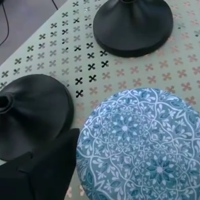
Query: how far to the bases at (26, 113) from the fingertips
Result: 73 mm
